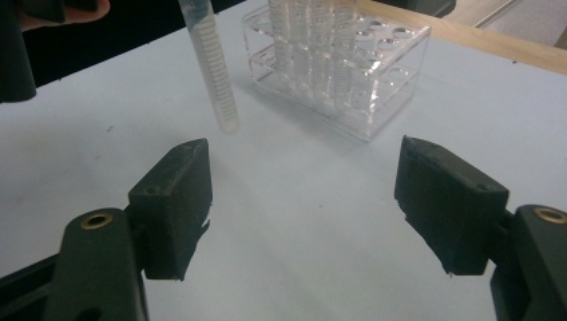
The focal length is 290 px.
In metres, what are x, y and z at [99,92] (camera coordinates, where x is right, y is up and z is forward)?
(-0.222, 0.081, 0.349)

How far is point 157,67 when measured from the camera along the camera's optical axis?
0.377m

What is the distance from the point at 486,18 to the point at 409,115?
2.092 meters

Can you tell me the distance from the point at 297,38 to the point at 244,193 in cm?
14.1

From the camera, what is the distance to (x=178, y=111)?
312 millimetres

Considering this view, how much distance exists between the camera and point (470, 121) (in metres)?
0.265

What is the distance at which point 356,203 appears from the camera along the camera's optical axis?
219mm

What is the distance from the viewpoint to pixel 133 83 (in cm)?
35.6

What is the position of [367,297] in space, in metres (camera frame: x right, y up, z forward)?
(0.051, -0.083, 0.175)

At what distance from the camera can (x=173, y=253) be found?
7.1cm

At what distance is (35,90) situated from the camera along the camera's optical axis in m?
0.185

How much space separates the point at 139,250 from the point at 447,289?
17.9cm

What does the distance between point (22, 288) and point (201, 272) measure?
142mm

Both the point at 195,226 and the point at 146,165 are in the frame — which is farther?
the point at 146,165

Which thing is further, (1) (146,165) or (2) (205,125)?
(2) (205,125)

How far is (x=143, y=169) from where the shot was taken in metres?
0.261

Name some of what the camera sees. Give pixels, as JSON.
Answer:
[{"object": "clear rack", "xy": [361, 74]}, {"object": "held tube", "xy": [214, 66]}]

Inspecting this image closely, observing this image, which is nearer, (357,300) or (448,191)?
(448,191)
